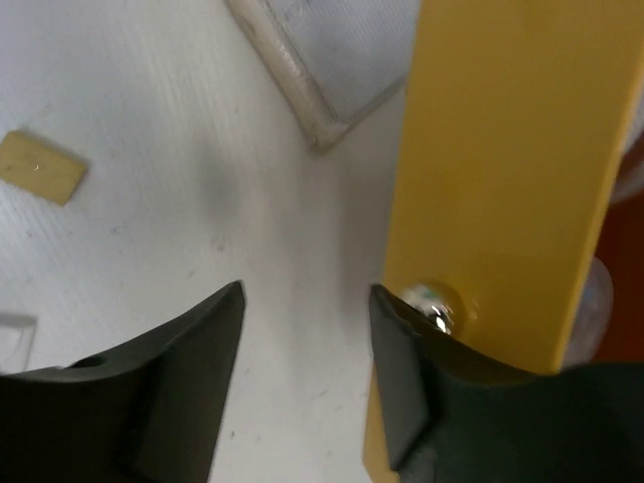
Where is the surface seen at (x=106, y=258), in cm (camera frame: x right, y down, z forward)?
(-11.7, 0.6, 21.2)

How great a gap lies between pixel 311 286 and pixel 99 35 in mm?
182

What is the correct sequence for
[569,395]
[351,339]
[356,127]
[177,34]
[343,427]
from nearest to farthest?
[569,395]
[177,34]
[356,127]
[351,339]
[343,427]

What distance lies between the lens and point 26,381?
0.041 m

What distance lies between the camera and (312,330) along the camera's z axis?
28.3 cm

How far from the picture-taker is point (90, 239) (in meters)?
0.206

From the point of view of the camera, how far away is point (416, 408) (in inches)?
3.18

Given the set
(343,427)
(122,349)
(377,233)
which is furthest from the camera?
(343,427)

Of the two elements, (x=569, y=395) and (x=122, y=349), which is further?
(x=122, y=349)

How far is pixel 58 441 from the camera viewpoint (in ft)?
0.167

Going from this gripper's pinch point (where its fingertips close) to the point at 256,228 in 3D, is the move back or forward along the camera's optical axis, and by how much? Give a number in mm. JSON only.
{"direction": "forward", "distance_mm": 93}

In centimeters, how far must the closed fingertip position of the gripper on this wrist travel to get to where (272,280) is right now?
11.2

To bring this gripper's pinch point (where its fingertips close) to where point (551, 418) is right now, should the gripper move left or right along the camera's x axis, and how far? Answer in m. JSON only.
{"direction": "right", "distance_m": 0.030}

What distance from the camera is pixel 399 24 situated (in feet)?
0.777

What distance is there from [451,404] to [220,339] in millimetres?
77

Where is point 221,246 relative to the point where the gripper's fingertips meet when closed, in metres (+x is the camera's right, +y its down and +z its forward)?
(-0.054, -0.017, 0.087)

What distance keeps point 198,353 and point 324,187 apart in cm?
17.1

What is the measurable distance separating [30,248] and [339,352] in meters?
0.206

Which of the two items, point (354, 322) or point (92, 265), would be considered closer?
point (92, 265)

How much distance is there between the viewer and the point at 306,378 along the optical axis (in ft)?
0.965

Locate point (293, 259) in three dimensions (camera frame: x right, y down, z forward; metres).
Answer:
(-0.019, 0.008, 0.259)

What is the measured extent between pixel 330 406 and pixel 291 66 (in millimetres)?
246

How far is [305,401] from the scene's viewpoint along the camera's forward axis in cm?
30.1

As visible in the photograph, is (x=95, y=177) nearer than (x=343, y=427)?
Yes

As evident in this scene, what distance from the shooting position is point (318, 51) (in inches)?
8.71

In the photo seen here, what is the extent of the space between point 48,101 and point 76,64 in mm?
21

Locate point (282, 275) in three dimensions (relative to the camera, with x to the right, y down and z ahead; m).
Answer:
(-0.026, 0.018, 0.259)
